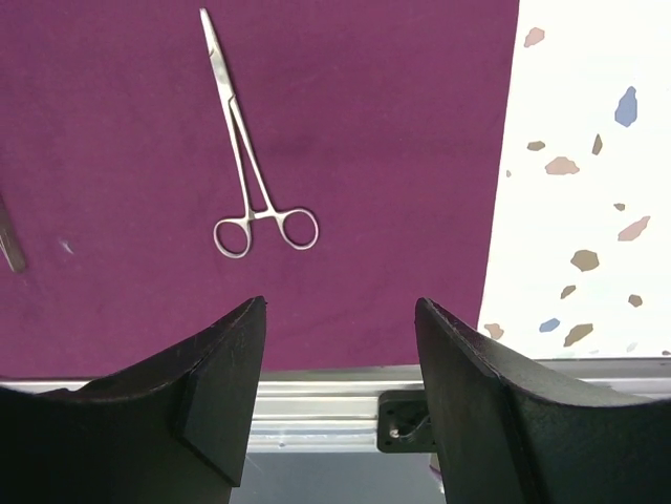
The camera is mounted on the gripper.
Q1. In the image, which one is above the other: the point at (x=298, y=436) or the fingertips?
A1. The fingertips

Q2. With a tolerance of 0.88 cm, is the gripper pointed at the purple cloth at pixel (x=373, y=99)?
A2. No

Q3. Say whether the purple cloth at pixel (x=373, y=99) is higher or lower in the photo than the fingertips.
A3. Higher

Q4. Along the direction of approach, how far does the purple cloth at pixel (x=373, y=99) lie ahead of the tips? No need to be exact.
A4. 13 cm

